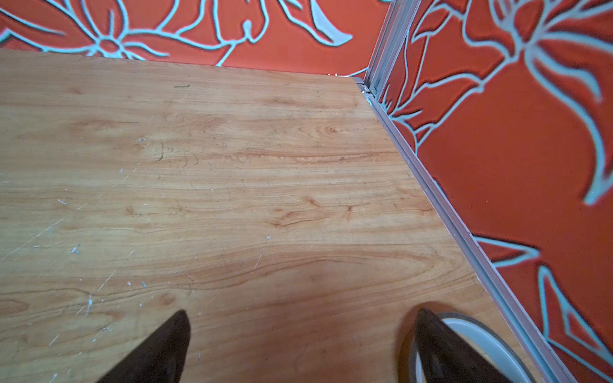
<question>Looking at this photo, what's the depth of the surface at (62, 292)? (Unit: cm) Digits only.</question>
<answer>15.1</answer>
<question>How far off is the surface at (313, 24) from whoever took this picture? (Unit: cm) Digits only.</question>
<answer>39.8</answer>
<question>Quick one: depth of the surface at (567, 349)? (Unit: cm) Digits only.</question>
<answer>22.1</answer>
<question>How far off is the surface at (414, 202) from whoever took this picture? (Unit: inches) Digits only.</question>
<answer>10.5</answer>
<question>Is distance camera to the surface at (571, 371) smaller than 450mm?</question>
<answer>Yep</answer>
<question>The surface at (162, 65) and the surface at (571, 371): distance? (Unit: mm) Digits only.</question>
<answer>588</answer>
